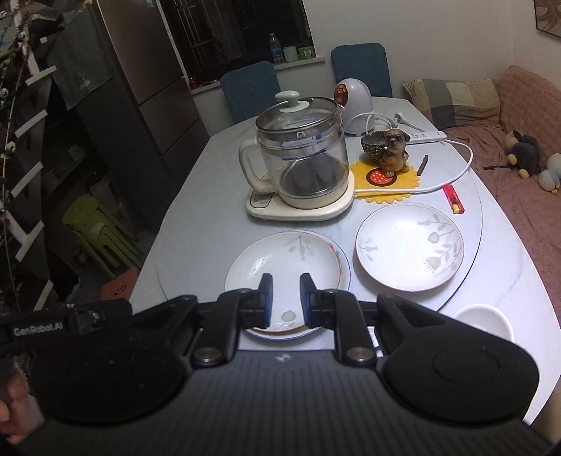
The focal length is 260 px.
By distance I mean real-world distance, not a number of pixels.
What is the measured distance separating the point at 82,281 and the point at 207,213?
6.164 ft

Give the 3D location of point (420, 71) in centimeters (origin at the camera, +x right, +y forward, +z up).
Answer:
(92.6, 140.3, 97.8)

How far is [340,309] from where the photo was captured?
0.083m

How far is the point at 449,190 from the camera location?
478 mm

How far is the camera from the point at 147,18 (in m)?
1.118

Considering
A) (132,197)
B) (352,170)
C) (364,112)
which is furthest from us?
(132,197)

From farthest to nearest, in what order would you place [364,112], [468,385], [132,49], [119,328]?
[132,49]
[364,112]
[119,328]
[468,385]

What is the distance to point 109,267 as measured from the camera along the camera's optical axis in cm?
151.3

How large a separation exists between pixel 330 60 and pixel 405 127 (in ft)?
3.502

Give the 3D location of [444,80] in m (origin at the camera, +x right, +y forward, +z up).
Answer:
(1.098, 1.368, 0.924)

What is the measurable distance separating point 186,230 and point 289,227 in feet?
0.883

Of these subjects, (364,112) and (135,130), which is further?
(135,130)

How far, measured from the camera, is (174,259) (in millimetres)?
550

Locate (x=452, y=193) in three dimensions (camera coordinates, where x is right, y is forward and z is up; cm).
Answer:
(35.7, 46.8, 4.5)

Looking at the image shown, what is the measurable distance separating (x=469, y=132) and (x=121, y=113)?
210.9 centimetres

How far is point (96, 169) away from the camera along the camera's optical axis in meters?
2.088

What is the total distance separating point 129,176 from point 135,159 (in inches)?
7.31

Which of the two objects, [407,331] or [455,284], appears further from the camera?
[455,284]

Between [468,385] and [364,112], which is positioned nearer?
[468,385]

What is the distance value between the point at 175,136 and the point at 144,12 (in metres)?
0.907

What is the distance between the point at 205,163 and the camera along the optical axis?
891mm

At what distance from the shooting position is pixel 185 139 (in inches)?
62.96

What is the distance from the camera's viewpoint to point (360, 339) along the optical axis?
62 mm
